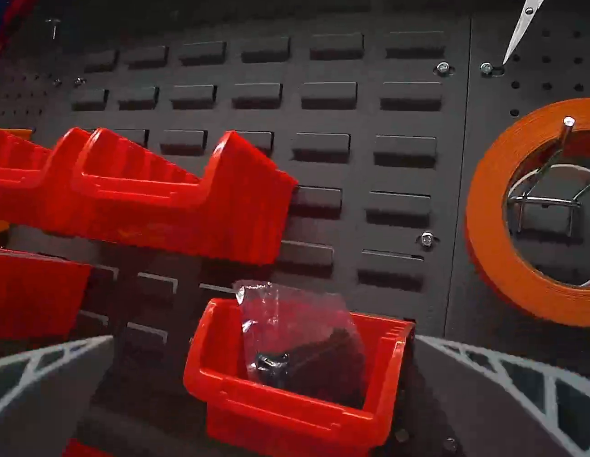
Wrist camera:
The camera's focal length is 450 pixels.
[request] Could you estimate how far the orange tape roll near (580, 211) is from the camera?
[reply] approx. 32.6 cm
[request] Could you estimate how far pixel (417, 181) is from the camera?
[reply] approx. 36.8 cm
[request] Could you estimate how far pixel (158, 175) is from the camera?
[reply] approx. 33.8 cm
